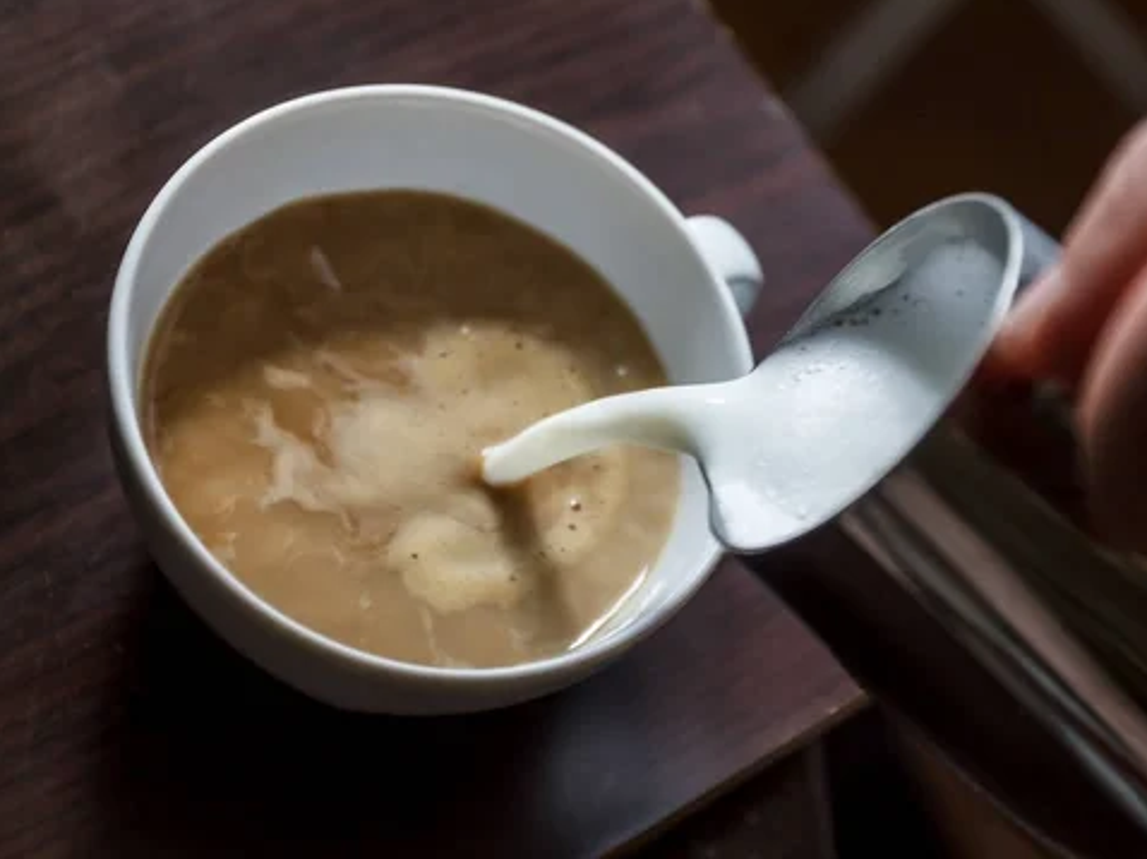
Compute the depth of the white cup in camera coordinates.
Roughly 43.4 centimeters.

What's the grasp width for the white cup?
Roughly 10.8 centimeters.

